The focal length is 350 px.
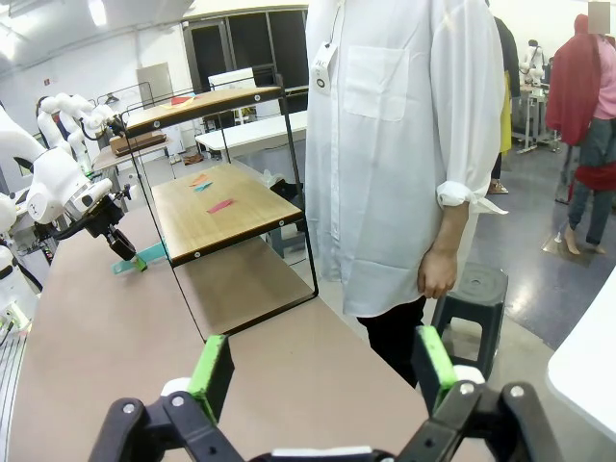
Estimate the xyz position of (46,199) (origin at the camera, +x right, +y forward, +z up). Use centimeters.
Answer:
(-55.9, 58.7, 8.6)

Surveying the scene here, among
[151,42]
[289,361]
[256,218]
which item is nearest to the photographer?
[289,361]

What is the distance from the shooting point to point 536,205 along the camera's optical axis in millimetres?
2347

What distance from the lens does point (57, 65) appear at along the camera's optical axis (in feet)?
13.527

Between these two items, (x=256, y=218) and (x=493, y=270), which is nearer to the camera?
(x=256, y=218)

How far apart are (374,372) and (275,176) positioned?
6.687 feet

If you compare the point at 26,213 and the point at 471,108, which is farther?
the point at 26,213

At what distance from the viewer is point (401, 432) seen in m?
0.343

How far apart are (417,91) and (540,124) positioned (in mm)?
4306

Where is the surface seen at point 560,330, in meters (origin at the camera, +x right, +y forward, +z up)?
(1.194, 1.286, -0.429)

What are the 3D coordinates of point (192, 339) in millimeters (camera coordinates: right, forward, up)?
(-190, 530, -163)

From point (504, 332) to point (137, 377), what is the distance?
151.0 centimetres

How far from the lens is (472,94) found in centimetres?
47.8

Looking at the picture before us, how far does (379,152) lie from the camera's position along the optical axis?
610 millimetres

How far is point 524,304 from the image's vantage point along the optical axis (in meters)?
1.500

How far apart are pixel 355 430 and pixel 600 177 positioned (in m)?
2.056

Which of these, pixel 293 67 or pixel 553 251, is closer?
pixel 553 251

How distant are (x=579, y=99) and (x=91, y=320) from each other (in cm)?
227.8

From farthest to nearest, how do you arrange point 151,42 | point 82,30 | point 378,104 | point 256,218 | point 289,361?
point 151,42
point 82,30
point 378,104
point 256,218
point 289,361

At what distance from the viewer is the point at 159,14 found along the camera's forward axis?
4.486m

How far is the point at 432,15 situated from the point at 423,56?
74 millimetres

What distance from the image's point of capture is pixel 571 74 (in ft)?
4.348

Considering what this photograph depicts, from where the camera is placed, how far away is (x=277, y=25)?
20.883ft
